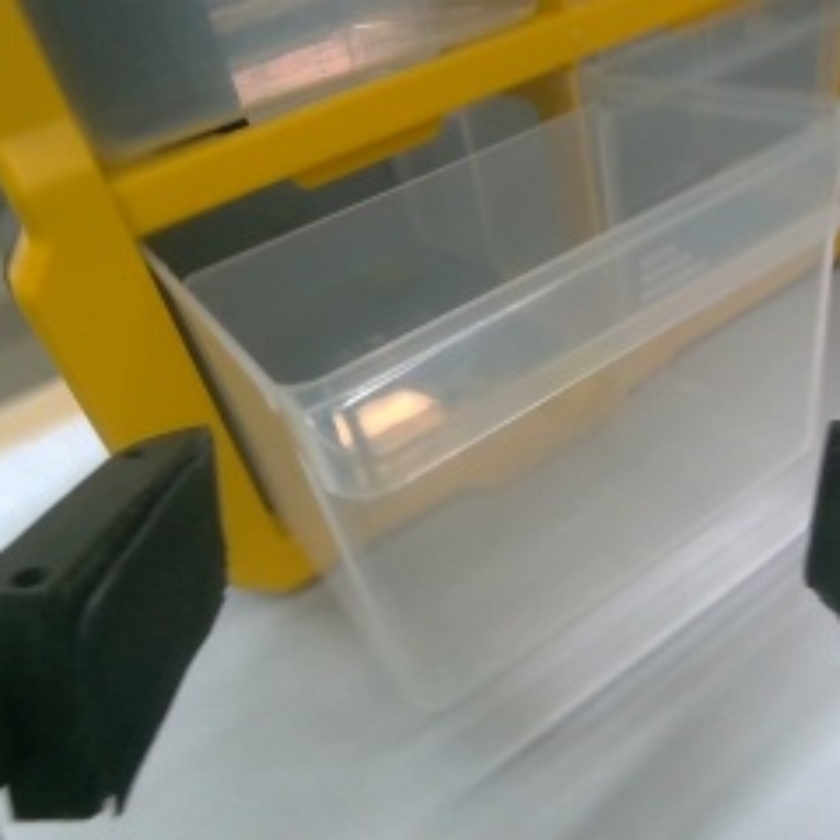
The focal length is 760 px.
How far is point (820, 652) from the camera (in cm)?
16.4
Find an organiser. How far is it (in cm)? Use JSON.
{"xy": [509, 355], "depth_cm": 10.5}
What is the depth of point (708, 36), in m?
0.213
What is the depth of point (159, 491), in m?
0.083
